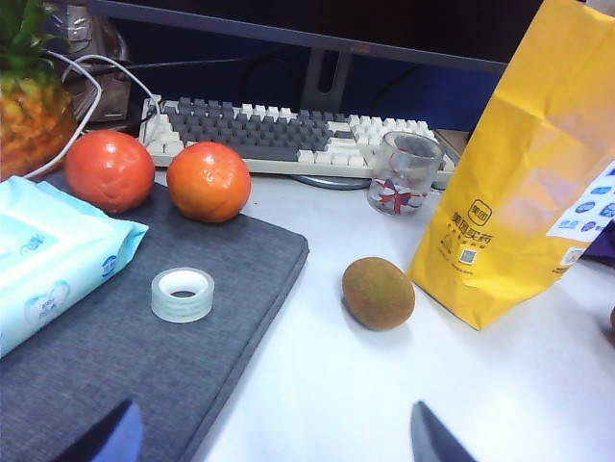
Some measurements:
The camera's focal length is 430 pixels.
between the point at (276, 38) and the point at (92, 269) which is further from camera point at (276, 38)
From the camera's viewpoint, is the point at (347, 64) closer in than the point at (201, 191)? no
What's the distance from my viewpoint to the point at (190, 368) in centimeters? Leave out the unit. 30
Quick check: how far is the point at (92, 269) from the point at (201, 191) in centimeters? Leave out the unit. 12
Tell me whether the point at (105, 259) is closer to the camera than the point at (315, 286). yes
